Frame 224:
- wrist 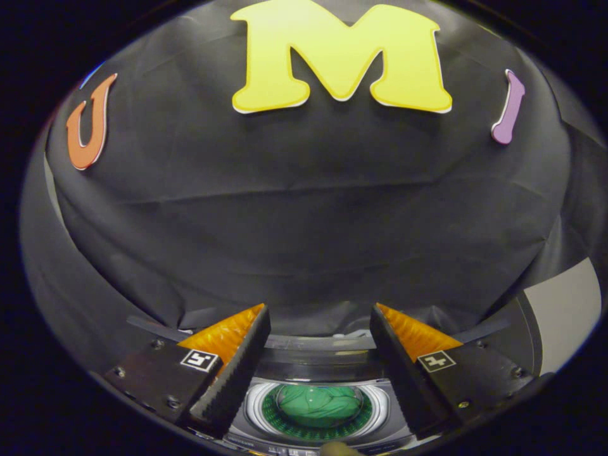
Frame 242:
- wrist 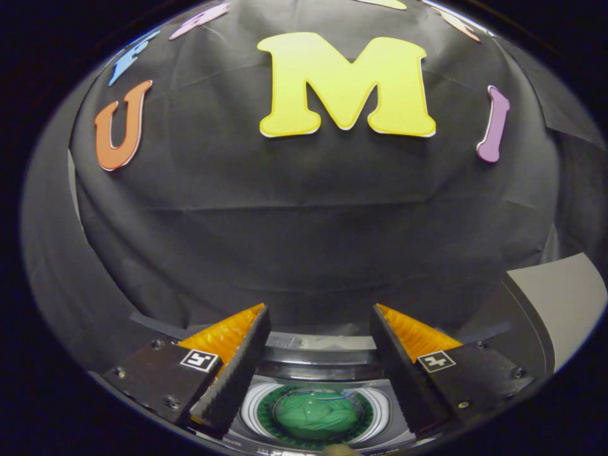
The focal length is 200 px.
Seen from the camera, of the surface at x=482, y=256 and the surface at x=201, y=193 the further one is the surface at x=482, y=256.
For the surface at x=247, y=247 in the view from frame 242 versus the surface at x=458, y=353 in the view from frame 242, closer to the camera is the surface at x=458, y=353 in the view from frame 242.
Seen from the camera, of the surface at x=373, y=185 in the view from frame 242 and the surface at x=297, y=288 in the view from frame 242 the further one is the surface at x=297, y=288 in the view from frame 242.
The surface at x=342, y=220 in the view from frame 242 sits 46.0 cm from the camera.
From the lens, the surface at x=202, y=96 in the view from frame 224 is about 23.3 cm away.
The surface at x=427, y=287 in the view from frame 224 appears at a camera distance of 68.8 cm.
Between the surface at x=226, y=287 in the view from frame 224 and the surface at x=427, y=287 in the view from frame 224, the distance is 77.9 cm.
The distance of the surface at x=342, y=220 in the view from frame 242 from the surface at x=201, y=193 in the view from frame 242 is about 34.0 cm.
